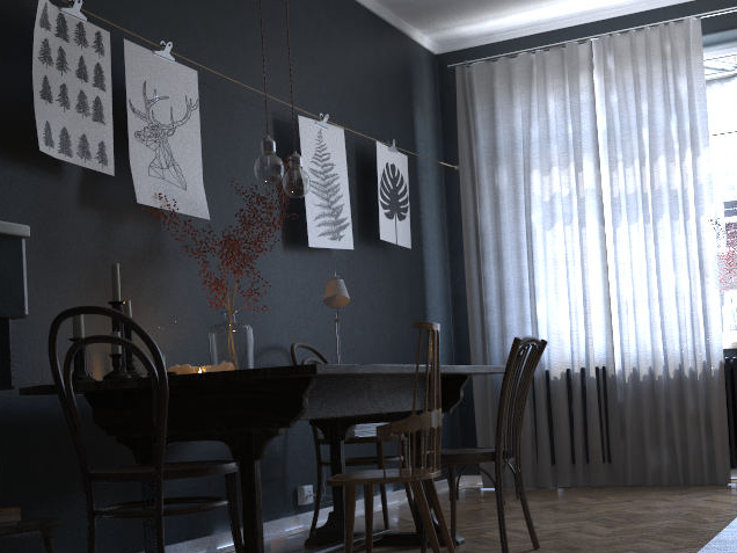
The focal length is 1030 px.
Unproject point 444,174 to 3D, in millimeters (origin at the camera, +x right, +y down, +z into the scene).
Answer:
(519, -689, 7041)

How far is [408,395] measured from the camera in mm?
3950

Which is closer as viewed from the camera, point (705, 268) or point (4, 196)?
point (4, 196)

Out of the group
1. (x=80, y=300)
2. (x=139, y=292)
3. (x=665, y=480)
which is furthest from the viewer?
(x=665, y=480)

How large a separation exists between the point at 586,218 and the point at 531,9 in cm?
136

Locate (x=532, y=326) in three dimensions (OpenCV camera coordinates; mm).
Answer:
(1039, 315, 6456)

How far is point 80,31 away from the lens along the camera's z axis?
3927mm

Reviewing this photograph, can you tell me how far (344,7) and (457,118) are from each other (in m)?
1.33

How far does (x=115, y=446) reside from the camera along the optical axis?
395cm

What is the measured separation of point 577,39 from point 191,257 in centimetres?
318

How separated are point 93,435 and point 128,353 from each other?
16.4 inches

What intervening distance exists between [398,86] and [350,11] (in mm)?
646

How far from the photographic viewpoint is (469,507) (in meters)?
5.52

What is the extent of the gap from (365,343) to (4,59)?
8.79 ft

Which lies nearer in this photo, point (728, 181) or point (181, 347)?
point (181, 347)

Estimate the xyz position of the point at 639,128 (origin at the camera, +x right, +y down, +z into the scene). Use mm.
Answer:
(1637, -896, 6210)

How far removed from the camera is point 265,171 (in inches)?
150

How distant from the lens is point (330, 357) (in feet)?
17.9

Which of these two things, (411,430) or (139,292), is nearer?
(411,430)

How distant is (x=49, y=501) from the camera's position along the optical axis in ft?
11.9

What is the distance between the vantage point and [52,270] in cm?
378

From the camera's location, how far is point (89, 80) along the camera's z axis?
394 centimetres

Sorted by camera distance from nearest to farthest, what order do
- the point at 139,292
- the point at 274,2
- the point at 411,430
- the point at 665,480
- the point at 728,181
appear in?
the point at 411,430 < the point at 139,292 < the point at 274,2 < the point at 665,480 < the point at 728,181
